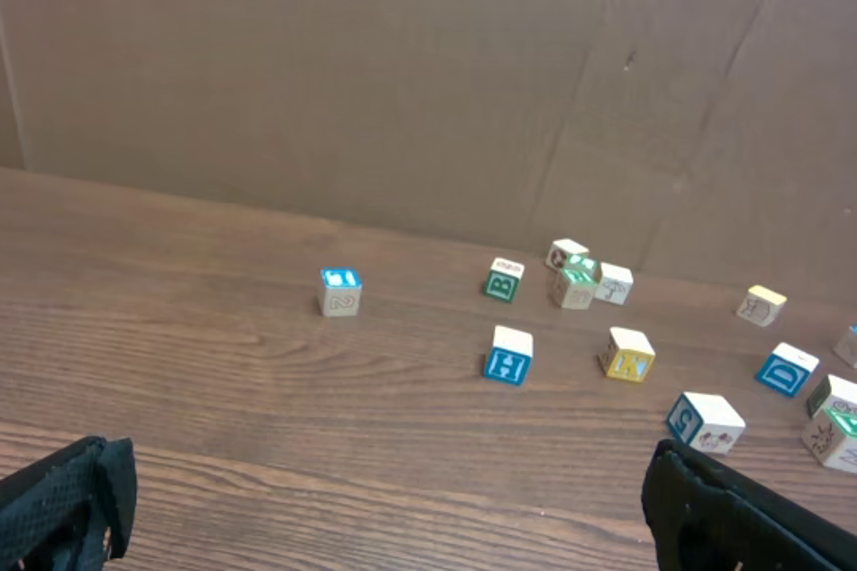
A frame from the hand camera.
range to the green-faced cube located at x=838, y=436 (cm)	35.8
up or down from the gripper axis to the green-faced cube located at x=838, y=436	down
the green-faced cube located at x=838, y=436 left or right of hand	right
